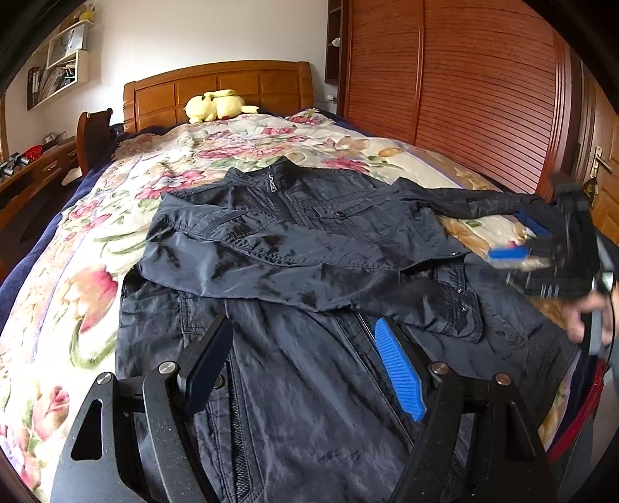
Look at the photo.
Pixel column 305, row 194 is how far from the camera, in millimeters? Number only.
458
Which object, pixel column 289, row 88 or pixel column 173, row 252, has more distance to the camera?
pixel column 289, row 88
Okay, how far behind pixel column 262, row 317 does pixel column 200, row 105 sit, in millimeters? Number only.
843
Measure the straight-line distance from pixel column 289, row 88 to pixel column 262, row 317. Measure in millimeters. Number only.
1741
